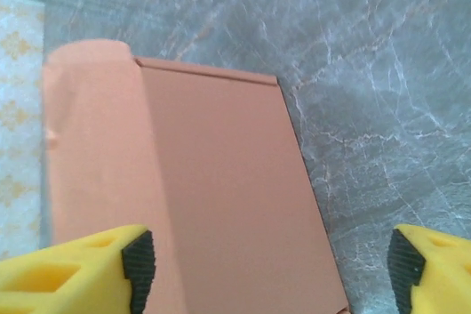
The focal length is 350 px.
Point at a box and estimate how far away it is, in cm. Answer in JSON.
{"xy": [181, 149], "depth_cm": 16.4}
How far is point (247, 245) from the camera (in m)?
0.167
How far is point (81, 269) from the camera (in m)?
0.067
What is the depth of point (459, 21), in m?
0.165
